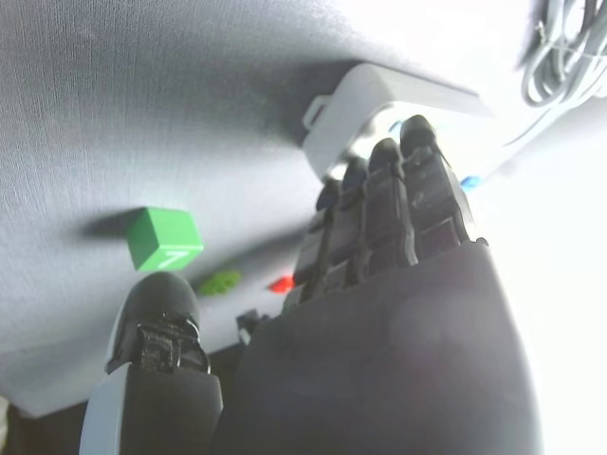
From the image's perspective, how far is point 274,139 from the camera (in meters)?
0.176

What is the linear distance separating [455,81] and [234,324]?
460 mm

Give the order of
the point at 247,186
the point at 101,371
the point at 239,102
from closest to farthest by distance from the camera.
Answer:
the point at 239,102 < the point at 247,186 < the point at 101,371

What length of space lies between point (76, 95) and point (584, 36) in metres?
0.292

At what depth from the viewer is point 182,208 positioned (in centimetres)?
19.0

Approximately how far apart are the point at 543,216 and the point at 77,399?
755 millimetres

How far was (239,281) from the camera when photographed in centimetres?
34.7

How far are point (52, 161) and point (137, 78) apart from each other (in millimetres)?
52

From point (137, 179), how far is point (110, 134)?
32 mm

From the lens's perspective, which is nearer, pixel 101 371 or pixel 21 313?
pixel 21 313

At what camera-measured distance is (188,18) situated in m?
0.104

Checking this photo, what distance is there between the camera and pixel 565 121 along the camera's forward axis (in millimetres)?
383

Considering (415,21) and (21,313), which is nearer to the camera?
(415,21)

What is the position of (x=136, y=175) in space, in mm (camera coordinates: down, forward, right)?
(-30, 151, -91)

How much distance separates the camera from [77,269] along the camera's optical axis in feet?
0.635

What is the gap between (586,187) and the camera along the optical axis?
419 millimetres

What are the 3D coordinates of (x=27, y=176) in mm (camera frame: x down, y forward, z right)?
(-25, 125, -122)

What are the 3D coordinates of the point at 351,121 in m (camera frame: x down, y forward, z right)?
(-0.057, 0.153, 0.015)

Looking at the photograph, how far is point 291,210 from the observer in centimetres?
25.9

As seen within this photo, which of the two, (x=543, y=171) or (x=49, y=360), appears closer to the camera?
(x=49, y=360)

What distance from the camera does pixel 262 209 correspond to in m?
0.235

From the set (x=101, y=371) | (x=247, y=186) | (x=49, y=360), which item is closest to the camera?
(x=247, y=186)

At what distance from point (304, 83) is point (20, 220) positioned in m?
0.150
